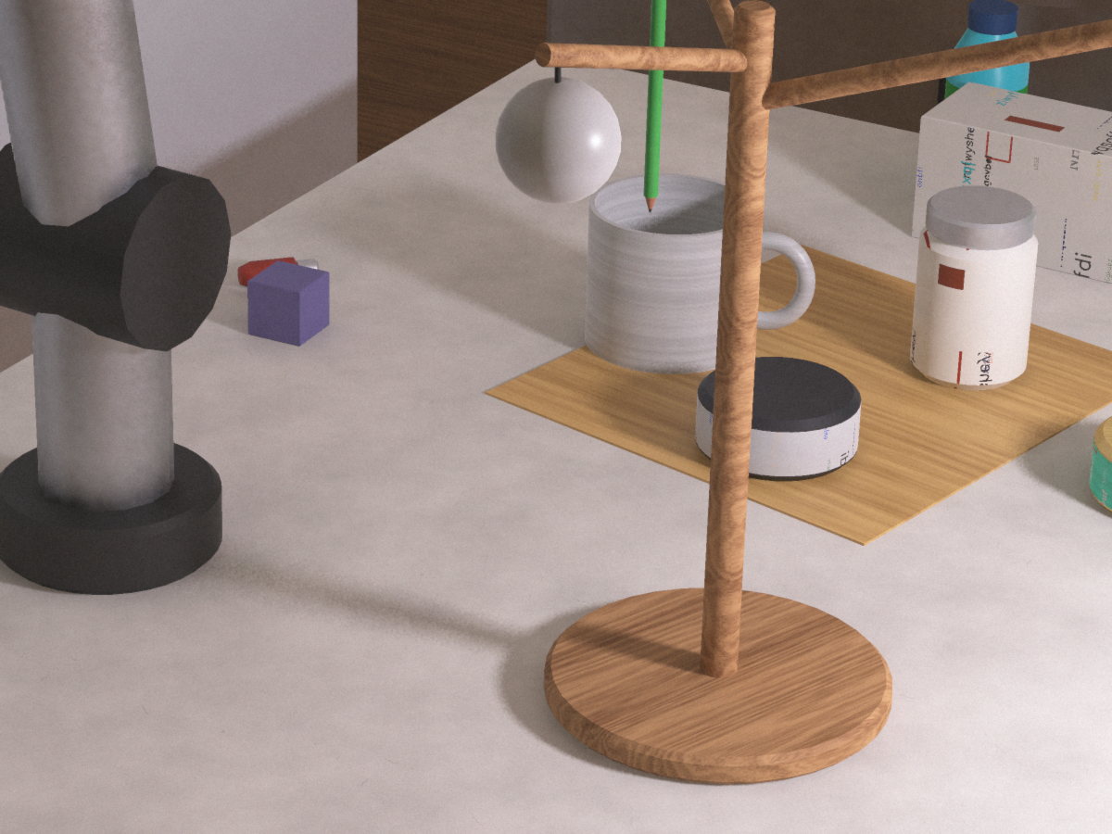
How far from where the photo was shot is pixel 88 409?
161.3 centimetres

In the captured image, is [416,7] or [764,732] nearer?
[764,732]

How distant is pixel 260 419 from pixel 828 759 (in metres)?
0.438

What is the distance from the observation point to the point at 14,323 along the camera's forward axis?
6.997 ft

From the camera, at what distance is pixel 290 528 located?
5.581 feet

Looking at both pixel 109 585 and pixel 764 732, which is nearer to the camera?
pixel 764 732

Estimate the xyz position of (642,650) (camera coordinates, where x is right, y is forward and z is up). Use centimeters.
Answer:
(4.0, 157.3, -10.7)

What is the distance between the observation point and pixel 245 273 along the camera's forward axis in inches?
76.99

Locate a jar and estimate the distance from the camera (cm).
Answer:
(974, 287), 183.1 cm

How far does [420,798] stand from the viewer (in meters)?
1.480

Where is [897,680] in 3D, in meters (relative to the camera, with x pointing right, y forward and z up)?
(0.158, 1.582, -0.122)

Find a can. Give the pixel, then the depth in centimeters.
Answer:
[792, 419], 174.5 centimeters

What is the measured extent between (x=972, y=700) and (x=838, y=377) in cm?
27.3

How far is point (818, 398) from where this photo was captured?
176.8cm

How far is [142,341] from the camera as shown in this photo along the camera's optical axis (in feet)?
5.190

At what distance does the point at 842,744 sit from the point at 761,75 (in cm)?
30.1

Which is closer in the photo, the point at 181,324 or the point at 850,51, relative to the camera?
the point at 181,324

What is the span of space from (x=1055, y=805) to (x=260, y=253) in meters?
0.704

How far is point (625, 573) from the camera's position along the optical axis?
166.9 centimetres
